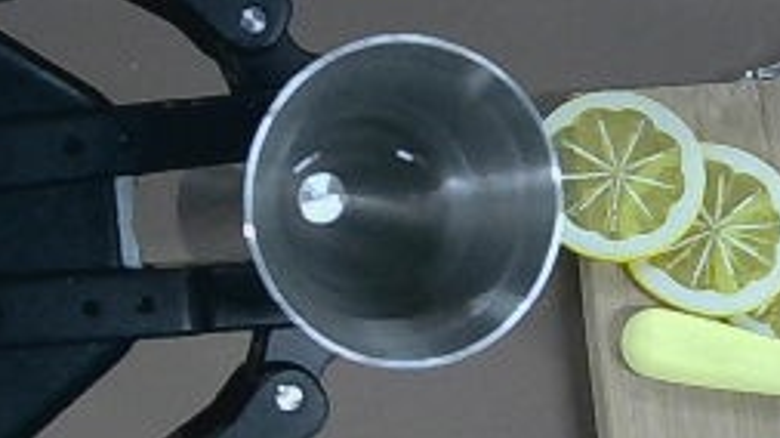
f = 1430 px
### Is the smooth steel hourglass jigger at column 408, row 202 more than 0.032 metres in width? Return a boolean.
True

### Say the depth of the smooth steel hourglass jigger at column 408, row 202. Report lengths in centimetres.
24.9 centimetres.

